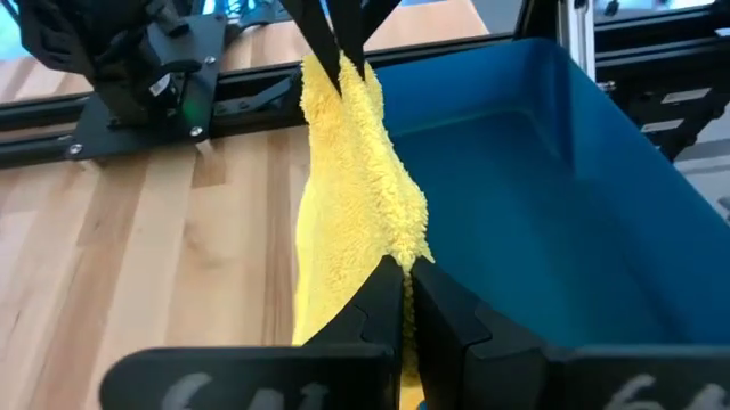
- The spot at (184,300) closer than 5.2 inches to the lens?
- nope
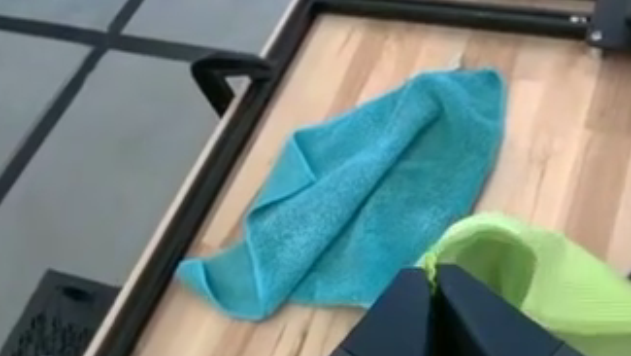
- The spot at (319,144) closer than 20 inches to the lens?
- nope
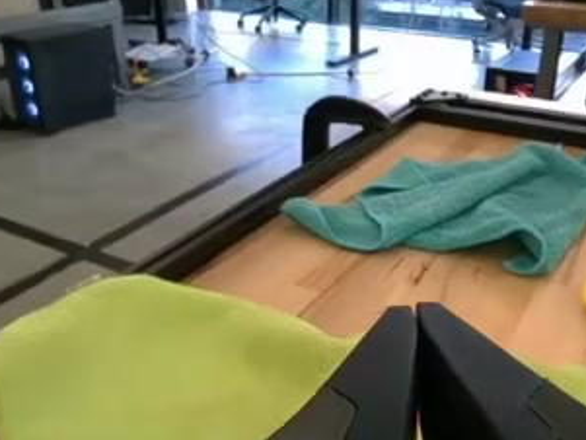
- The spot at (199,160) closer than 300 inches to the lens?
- yep
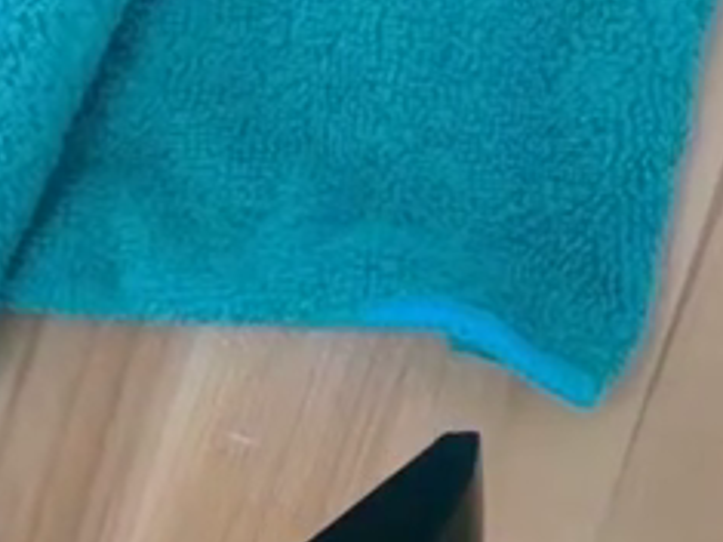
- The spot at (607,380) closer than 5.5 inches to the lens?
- nope
